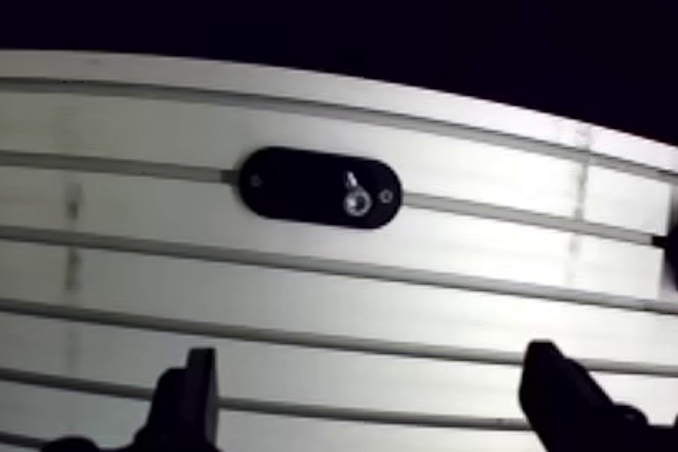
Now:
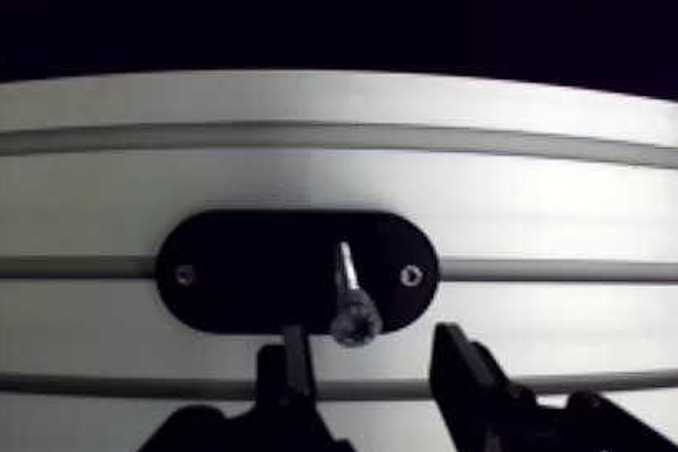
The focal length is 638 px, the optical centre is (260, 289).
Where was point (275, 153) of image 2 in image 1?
[314, 119]
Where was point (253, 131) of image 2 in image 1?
[303, 106]
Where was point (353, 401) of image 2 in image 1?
[345, 275]
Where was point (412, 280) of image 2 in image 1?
[386, 199]
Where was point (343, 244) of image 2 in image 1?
[349, 172]
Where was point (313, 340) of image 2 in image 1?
[322, 230]
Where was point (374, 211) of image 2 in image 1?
[368, 159]
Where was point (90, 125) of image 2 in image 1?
[208, 88]
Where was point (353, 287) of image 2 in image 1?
[355, 186]
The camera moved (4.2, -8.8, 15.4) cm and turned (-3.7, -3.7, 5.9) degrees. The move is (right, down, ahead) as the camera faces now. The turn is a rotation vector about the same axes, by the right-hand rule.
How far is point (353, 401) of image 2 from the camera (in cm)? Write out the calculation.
Match in image 1: (345, 275)
Lens distortion: small
With the camera's turn undone = (345, 275) rotated by (3.7, 3.7, -5.9) degrees = (384, 222)
Parallax in y = 222 - 401 = -179 px
Pixels from centre = 222 - 289 = -67 px
Depth = (focal length × move down - pixels from centre × move ahead) / parallax = (638 × (-8.8) - (-67) × 15.4) / (-179) = (-5614.4 - (-1031.8)) / (-179) = -4582.6 / (-179) = 25.6 cm
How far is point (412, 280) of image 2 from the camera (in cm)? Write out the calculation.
Match in image 1: (386, 199)
Lens distortion: small
With the camera's turn undone = (386, 199) rotated by (3.7, 3.7, -5.9) degrees = (419, 140)
Parallax in y = 140 - 280 = -140 px
Pixels from centre = 140 - 289 = -149 px
Depth = (focal length × move down - pixels from centre × move ahead) / parallax = (638 × (-8.8) - (-149) × 15.4) / (-140) = (-5614.4 - (-2294.6)) / (-140) = -3319.8 / (-140) = 23.7 cm
